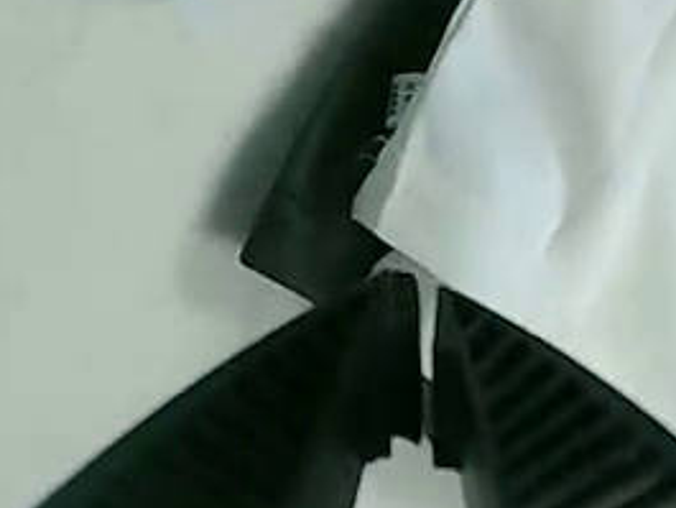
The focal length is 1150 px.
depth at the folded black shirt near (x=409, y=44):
271 millimetres
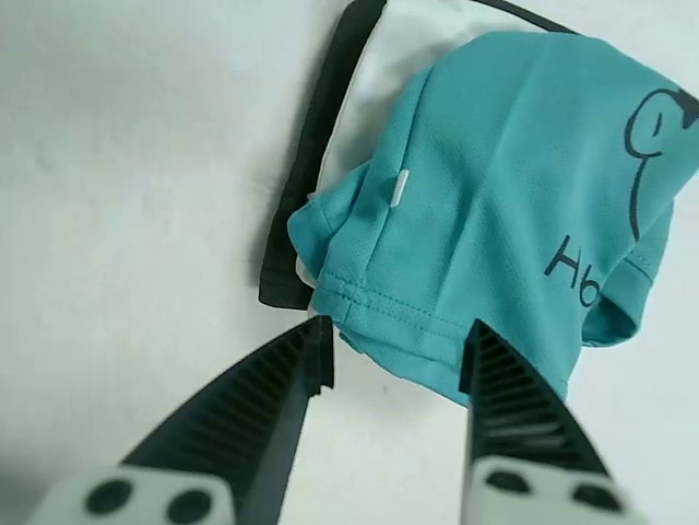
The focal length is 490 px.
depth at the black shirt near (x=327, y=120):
233 millimetres
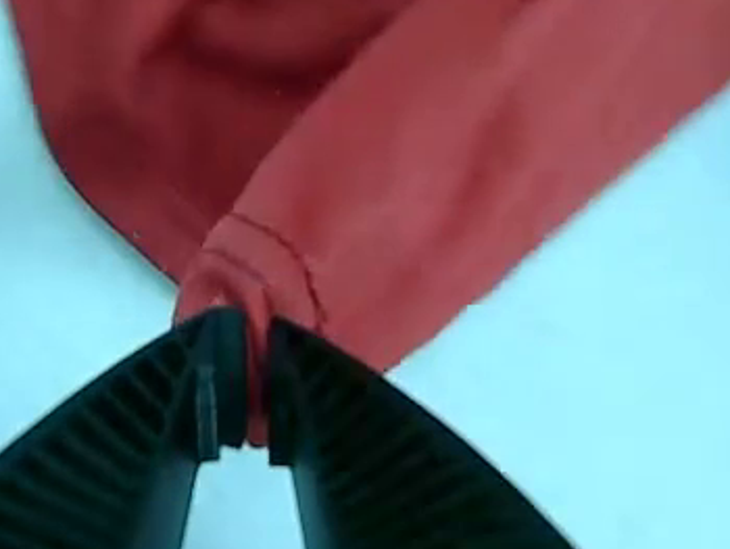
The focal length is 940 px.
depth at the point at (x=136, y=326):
248 millimetres
